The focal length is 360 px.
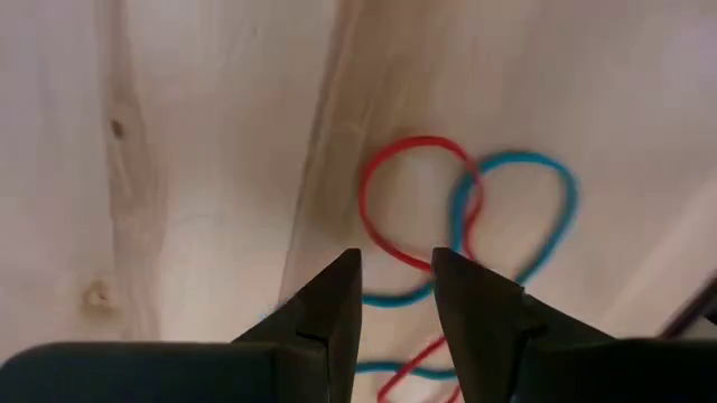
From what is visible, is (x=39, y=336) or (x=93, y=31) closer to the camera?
(x=93, y=31)

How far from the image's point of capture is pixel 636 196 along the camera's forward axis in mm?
125

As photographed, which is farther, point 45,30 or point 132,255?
point 132,255

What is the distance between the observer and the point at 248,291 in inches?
4.56

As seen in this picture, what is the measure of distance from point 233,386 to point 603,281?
0.16 meters

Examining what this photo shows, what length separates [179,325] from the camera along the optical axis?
118mm

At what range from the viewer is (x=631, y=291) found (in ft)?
0.51

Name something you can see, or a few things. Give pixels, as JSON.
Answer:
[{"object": "blue band", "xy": [521, 213]}, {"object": "red band", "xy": [409, 202]}]

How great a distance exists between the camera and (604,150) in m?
0.11

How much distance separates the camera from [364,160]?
0.324 feet

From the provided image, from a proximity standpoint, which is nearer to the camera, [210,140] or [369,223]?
[210,140]

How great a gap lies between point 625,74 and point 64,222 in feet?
0.51

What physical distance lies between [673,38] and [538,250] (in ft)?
0.24

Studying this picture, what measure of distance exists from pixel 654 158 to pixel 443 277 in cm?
8.5

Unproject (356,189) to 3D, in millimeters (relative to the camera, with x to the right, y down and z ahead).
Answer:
(-1, -4, 103)

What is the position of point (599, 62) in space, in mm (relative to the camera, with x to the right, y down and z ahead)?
(64, -38, 96)

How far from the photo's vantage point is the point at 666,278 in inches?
6.02

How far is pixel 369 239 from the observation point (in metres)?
0.11
